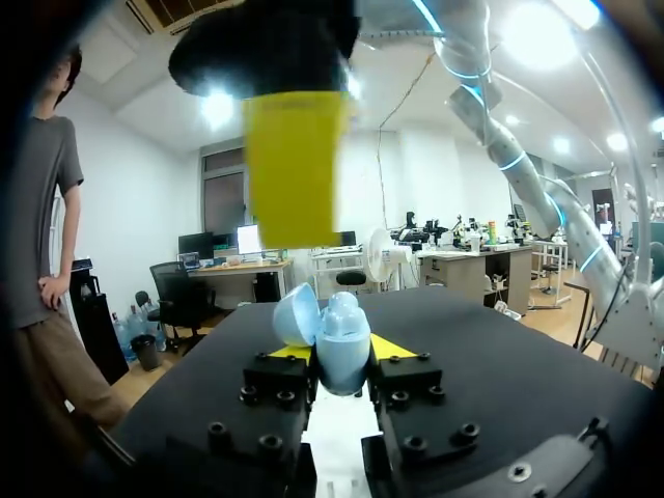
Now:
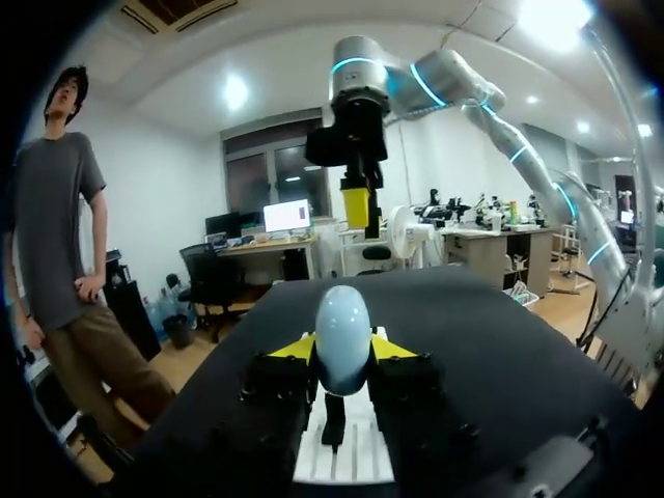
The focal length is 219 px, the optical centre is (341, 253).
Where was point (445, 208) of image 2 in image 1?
[422, 230]
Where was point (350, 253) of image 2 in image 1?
[323, 278]
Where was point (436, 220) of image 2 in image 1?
[412, 243]
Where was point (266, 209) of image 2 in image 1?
[239, 230]
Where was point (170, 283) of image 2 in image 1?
[140, 301]
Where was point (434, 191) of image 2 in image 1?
[410, 214]
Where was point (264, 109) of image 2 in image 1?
[246, 127]
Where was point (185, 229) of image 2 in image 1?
[156, 247]
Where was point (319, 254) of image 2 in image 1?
[291, 279]
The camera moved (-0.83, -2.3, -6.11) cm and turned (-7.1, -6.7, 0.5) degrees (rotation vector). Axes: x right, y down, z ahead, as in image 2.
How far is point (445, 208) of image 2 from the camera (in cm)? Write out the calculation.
Match in image 1: (422, 230)
Lens distortion: too large to triangulate
Estimated depth ≈ 174.4 cm
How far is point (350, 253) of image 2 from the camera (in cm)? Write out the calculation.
Match in image 1: (323, 278)
Lens distortion: small
Corrected for the turn = (323, 278) rotated by (7.1, 6.7, -0.5) degrees = (349, 251)
Parallax in y = 251 - 253 = -2 px, too small to triangulate
Estimated depth ≈ 247.2 cm
